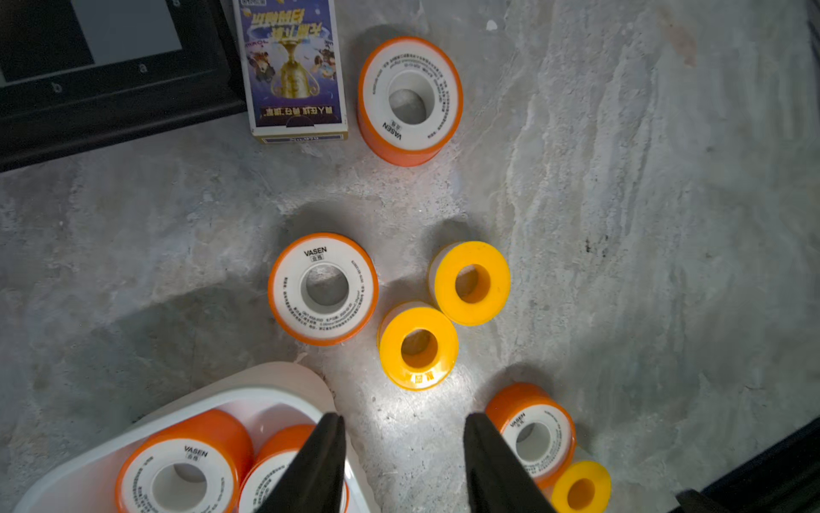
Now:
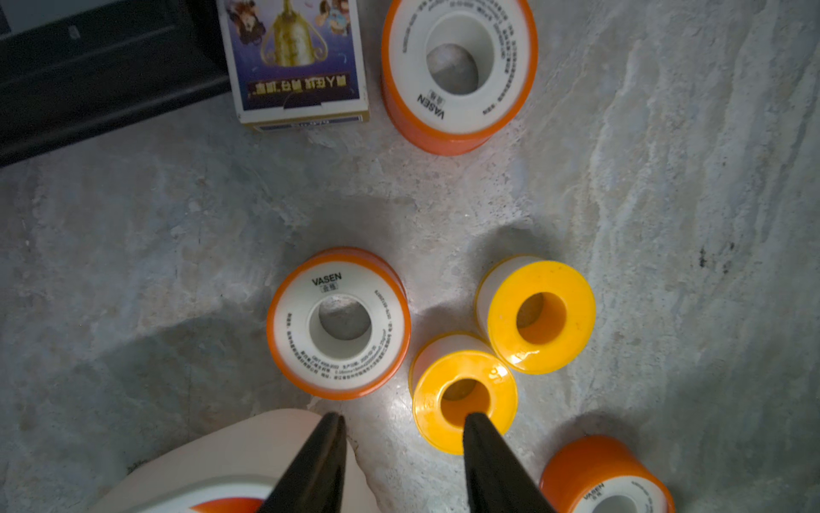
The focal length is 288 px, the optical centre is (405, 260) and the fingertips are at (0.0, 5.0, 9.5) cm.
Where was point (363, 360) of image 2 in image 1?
[342, 315]
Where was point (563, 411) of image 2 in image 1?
[495, 363]
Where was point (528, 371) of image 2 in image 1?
[464, 323]
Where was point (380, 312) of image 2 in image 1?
[355, 277]
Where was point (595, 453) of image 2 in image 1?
[520, 394]
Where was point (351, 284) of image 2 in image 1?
[333, 256]
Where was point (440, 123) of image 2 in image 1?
[399, 142]
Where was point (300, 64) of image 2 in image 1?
[299, 97]
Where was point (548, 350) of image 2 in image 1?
[478, 307]
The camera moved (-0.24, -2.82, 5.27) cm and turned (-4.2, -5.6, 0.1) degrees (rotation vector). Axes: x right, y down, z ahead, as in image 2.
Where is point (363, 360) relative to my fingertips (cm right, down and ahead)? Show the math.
Match in image 1: (342, 315)
Lens distortion: small
Without the rotation = (342, 315) rotated by (4.2, 5.6, -0.1) degrees = (372, 293)
Disparity in y = 293 - 360 = -67 px
Pixels from centre = 293 - 260 = 33 px
Depth = (focal length * move down - pixels from centre * move ahead) / disparity = (288 * (-2.82) - 33 * 5.27) / (-67) = (-812.16 - 173.91) / (-67) = -986.07 / (-67) = 14.7 cm
Right of the camera ~ -2.2 cm
Down from the camera ~ 4.8 cm
From the fingertips = (right, down, depth) - fingertips = (-2.2, 4.8, 14.7) - (0.0, 5.0, 9.5) = (-2.2, -0.2, 5.2) cm
Between the fingers? no
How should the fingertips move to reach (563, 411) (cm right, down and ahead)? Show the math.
Match in image 1: (495, 363)
Lens distortion: small
Without the rotation = (495, 363) rotated by (4.2, 5.6, -0.1) degrees = (525, 343)
Disparity in y = 343 - 411 = -68 px
Pixels from centre = 343 - 260 = 83 px
Depth = (focal length * move down - pixels from centre * move ahead) / disparity = (288 * (-2.82) - 83 * 5.27) / (-68) = (-812.16 - 437.41) / (-68) = -1249.57 / (-68) = 18.4 cm
Right of the camera ~ 10.1 cm
Down from the camera ~ 9.1 cm
From the fingertips = (right, down, depth) - fingertips = (10.1, 9.1, 18.4) - (0.0, 5.0, 9.5) = (10.1, 4.1, 8.9) cm
Between the fingers? no
